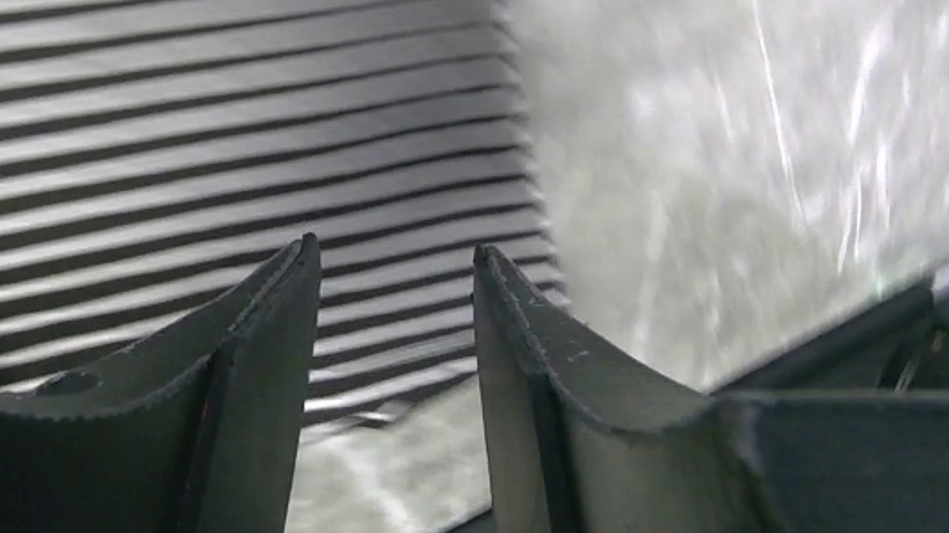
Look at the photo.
Query: Determine whether the striped fabric located at <175, 17> is within 2 inches of the end-effector fingertips.
a. No
b. Yes
Result: a.
